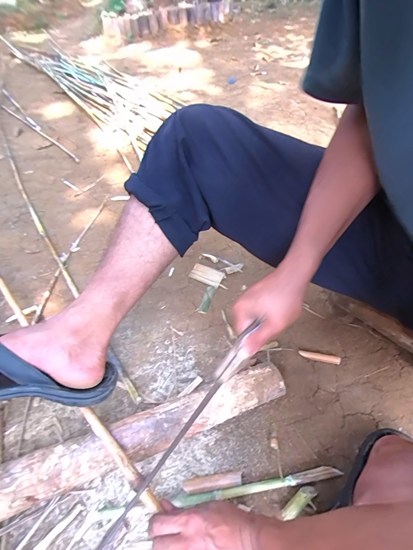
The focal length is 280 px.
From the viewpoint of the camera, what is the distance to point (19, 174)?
1153 mm

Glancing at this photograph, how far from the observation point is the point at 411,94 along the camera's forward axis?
20.5 centimetres

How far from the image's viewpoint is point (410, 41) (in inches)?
7.59

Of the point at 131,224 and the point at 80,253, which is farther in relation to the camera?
the point at 80,253

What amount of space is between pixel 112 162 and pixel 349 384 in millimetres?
1196

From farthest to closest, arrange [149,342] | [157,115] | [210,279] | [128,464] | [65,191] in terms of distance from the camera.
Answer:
[157,115] > [65,191] > [210,279] > [149,342] > [128,464]

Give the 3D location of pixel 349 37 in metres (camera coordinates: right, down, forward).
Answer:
(0.132, -0.219, 0.260)

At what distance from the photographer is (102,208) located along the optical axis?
3.142ft

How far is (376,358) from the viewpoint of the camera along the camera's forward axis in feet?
1.765

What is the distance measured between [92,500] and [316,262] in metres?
0.468

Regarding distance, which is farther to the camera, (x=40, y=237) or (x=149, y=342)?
(x=40, y=237)

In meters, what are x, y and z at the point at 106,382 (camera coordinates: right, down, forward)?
(-0.159, 0.171, 0.450)

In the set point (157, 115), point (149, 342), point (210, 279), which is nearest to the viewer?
point (149, 342)

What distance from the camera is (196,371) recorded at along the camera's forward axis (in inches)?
21.41

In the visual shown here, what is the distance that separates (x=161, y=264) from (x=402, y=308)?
351mm

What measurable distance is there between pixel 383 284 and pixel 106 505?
0.500 metres

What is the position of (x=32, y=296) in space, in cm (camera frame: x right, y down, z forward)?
(-43.8, 5.3, 70.9)

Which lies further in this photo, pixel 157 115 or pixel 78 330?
pixel 157 115

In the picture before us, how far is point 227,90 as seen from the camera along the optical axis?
1.763 m

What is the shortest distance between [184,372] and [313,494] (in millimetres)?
272

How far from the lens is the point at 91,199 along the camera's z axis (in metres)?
1.019

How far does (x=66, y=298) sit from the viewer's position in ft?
2.256

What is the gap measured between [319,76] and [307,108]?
1.350 m
